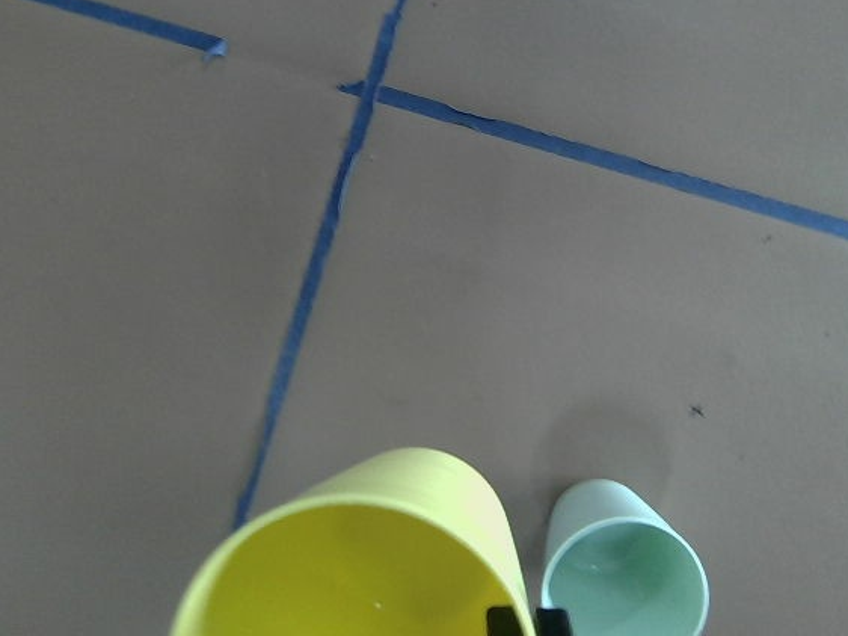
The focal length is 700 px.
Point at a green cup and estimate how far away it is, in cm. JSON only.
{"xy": [626, 576], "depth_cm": 38.3}
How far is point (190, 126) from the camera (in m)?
0.409
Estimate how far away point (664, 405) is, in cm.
40.2
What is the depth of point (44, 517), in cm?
42.3
